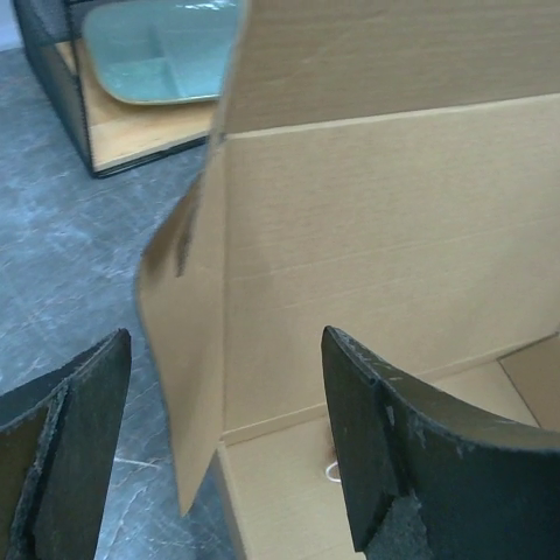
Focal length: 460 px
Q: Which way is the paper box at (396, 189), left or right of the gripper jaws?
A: My answer: right.
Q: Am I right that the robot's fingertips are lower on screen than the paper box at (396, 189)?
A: Yes.
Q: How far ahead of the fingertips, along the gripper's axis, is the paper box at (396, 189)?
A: Estimated 0.057 meters.
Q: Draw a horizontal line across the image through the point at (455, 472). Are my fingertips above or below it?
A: In the image, the fingertips are above the point at (455, 472).
